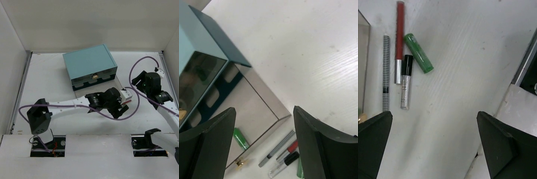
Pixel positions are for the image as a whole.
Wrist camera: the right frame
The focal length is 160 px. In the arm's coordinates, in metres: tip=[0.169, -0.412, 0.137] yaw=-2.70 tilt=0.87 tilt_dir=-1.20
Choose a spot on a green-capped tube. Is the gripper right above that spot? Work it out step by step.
Green-capped tube: pixel (418, 53)
Where the gripper would land: (433, 105)
Error right in the picture ≈ -0.023 m
Error up in the picture ≈ 0.087 m
Picture right, in the arm's axes = (cos(yaw), sin(yaw)) = (cos(-2.70), sin(-2.70)) = (-0.904, -0.427)
Picture up, in the arm's axes = (-sin(yaw), cos(yaw)) = (0.427, -0.904)
Move = error right × picture right + error up × picture up = -0.023 × (-0.904, -0.427) + 0.087 × (0.427, -0.904) = (0.058, -0.069) m
Target = tip + move = (0.169, -0.412) + (0.058, -0.069) = (0.227, -0.481) m
Distance to move = √(0.058² + (-0.069)²) = 0.090 m
Lined up (within 0.02 m)? 0.090 ≥ 0.02, so no
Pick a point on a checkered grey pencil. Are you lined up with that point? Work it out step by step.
Checkered grey pencil: pixel (386, 71)
Where the gripper would land: (433, 105)
Error right in the picture ≈ -0.079 m
Error up in the picture ≈ 0.058 m
Picture right, in the arm's axes = (cos(yaw), sin(yaw)) = (cos(-2.70), sin(-2.70)) = (-0.904, -0.427)
Picture up, in the arm's axes = (-sin(yaw), cos(yaw)) = (0.427, -0.904)
Move = error right × picture right + error up × picture up = -0.079 × (-0.904, -0.427) + 0.058 × (0.427, -0.904) = (0.096, -0.019) m
Target = tip + move = (0.169, -0.412) + (0.096, -0.019) = (0.265, -0.431) m
Distance to move = √(0.096² + (-0.019)²) = 0.098 m
Lined up (within 0.02 m)? 0.098 ≥ 0.02, so no
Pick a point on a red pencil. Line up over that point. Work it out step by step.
Red pencil: pixel (399, 36)
Where the gripper would land: (433, 105)
Error right in the picture ≈ -0.055 m
Error up in the picture ≈ 0.116 m
Picture right, in the arm's axes = (cos(yaw), sin(yaw)) = (cos(-2.70), sin(-2.70)) = (-0.904, -0.427)
Picture up, in the arm's axes = (-sin(yaw), cos(yaw)) = (0.427, -0.904)
Move = error right × picture right + error up × picture up = -0.055 × (-0.904, -0.427) + 0.116 × (0.427, -0.904) = (0.099, -0.081) m
Target = tip + move = (0.169, -0.412) + (0.099, -0.081) = (0.268, -0.493) m
Distance to move = √(0.099² + (-0.081)²) = 0.128 m
Lined up before moving (within 0.02 m)? 0.128 ≥ 0.02, so no
